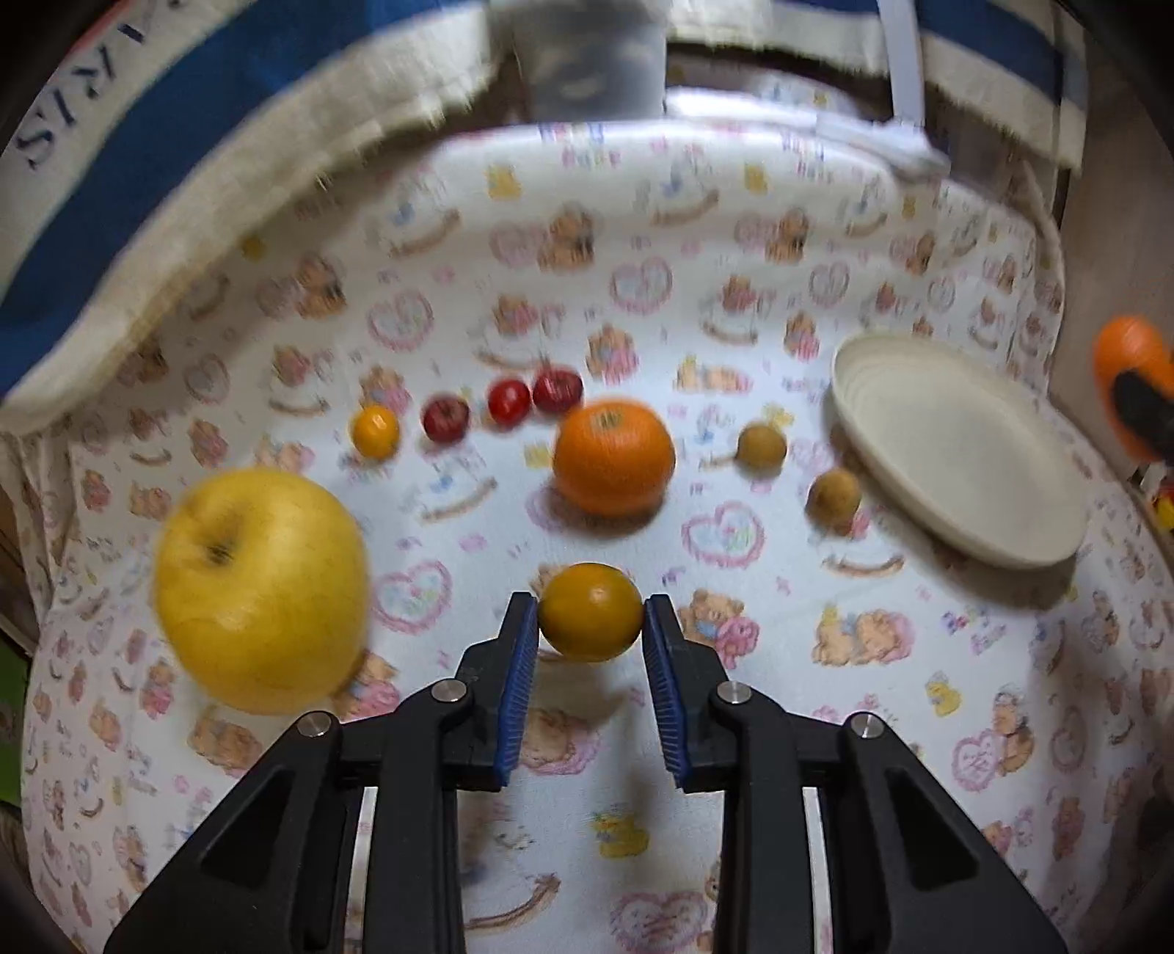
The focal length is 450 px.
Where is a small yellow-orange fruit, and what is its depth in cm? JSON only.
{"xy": [591, 621], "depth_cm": 11.2}
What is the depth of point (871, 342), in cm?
24.7
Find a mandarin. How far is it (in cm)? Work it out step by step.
Position in the image: (613, 456)
Edge pixels: (613, 398), (613, 522)
Size in the image = 522 − 398 = 124 px
Physical size ≈ 5.0 cm
Depth = focal length × physical size / size in the image = 450 × 5.0 / 124 = 18.1 cm
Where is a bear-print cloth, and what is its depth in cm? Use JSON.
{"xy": [905, 691], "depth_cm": 12.7}
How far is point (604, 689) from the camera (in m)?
0.14
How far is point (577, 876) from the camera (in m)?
0.10
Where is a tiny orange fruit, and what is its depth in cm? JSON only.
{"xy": [374, 430], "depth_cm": 21.2}
